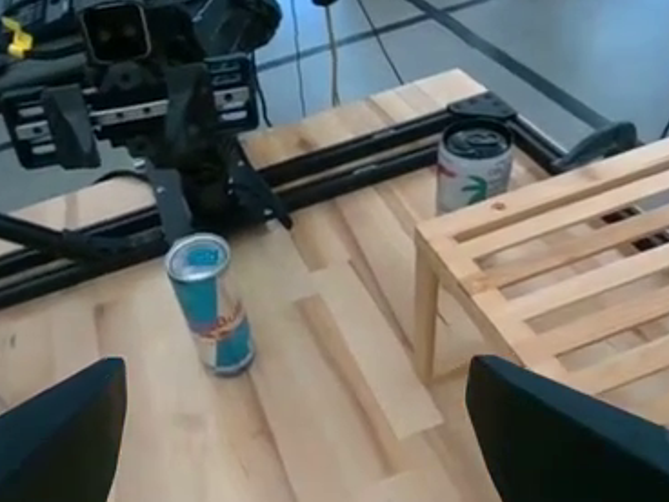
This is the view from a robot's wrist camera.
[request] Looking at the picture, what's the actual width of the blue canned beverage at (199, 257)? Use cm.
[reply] I'd say 4.7 centimetres.
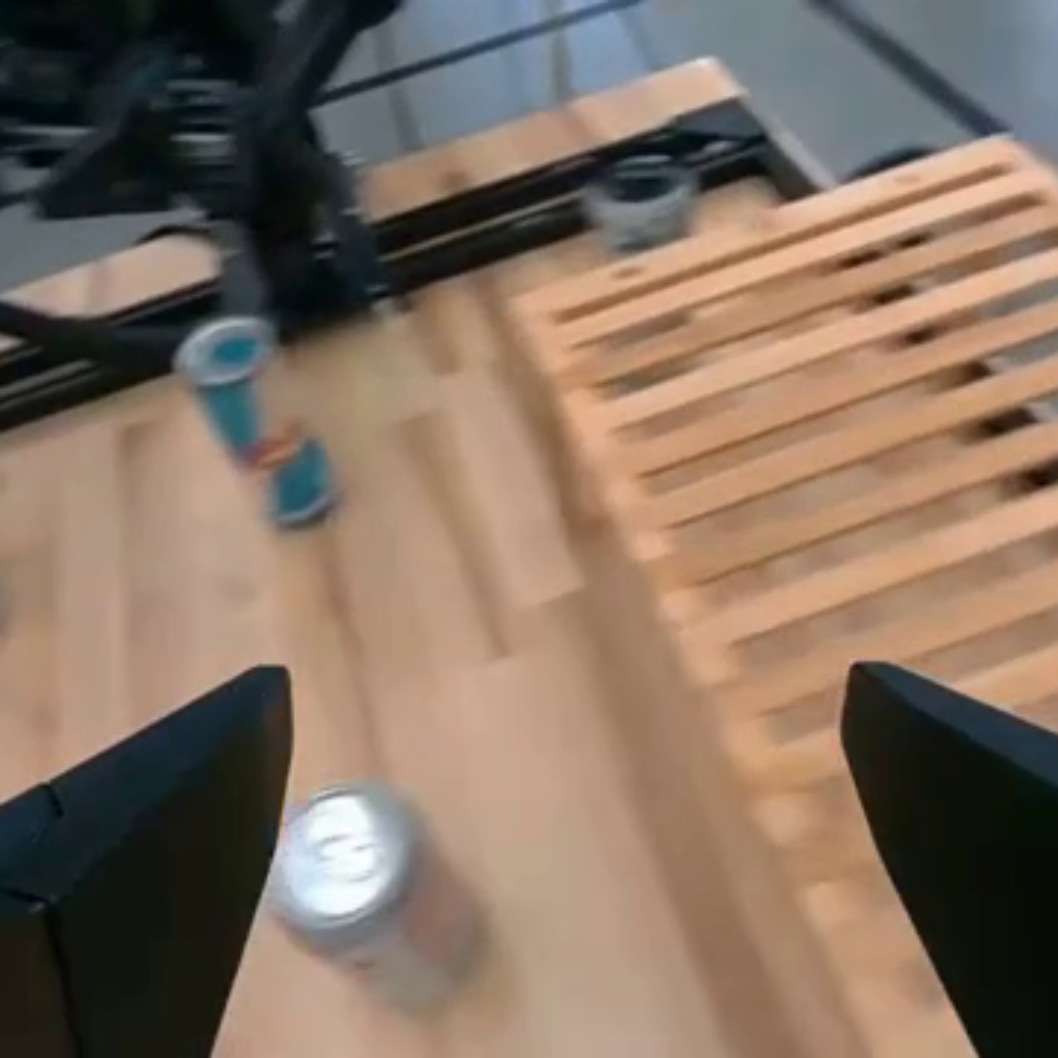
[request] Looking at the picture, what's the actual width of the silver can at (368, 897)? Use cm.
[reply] I'd say 5.9 centimetres.
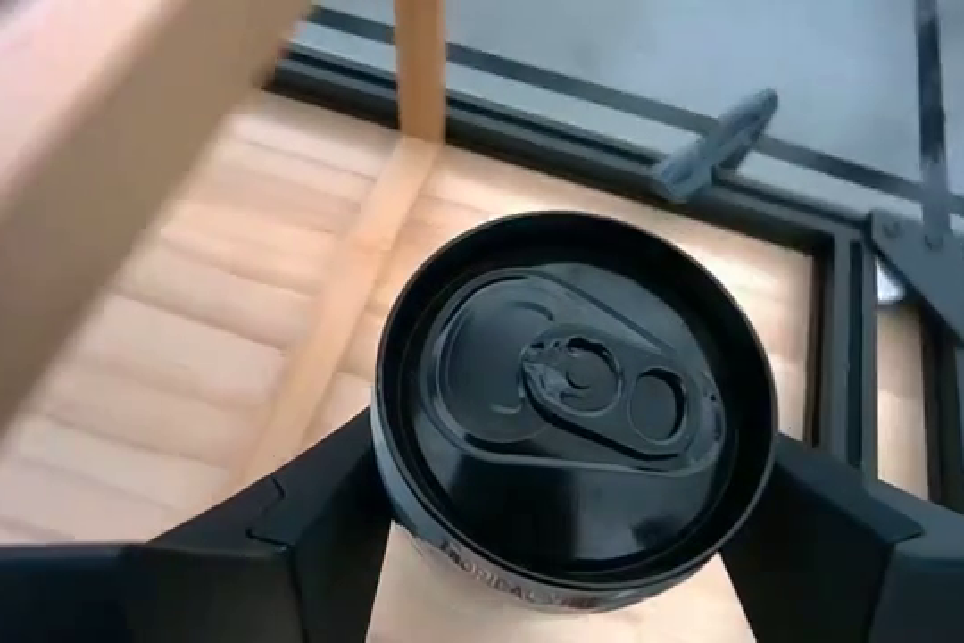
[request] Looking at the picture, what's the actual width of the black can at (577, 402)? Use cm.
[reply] I'd say 5.7 centimetres.
